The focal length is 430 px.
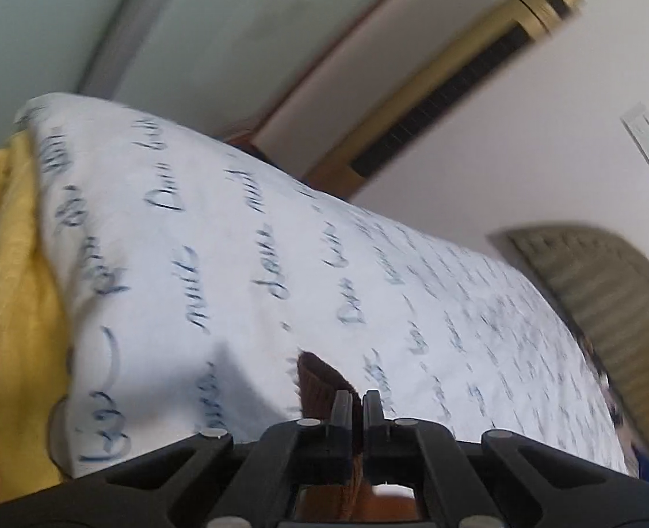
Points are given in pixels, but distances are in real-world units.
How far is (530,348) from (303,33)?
2.734ft

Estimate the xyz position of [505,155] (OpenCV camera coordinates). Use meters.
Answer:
(0.507, -0.315, 1.120)

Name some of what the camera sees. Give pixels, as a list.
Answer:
- brown garment (318,382)

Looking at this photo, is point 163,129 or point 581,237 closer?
point 163,129

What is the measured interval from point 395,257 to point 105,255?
276 mm

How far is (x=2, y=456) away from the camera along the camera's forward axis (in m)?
0.127

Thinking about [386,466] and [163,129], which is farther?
[163,129]

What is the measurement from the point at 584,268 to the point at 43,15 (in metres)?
1.378

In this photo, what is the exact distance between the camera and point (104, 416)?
5.99 inches

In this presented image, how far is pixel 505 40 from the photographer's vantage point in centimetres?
78.2

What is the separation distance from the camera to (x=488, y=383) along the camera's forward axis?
399 millimetres

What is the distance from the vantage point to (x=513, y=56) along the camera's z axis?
813 millimetres

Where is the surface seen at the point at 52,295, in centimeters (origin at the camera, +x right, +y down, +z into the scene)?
(-13.3, 1.3, 17.9)

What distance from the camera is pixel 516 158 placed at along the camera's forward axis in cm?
111.1

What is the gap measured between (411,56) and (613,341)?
111.1 centimetres

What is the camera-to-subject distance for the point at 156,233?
0.702 ft

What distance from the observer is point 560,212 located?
1.131 m

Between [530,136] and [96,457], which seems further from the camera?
[530,136]
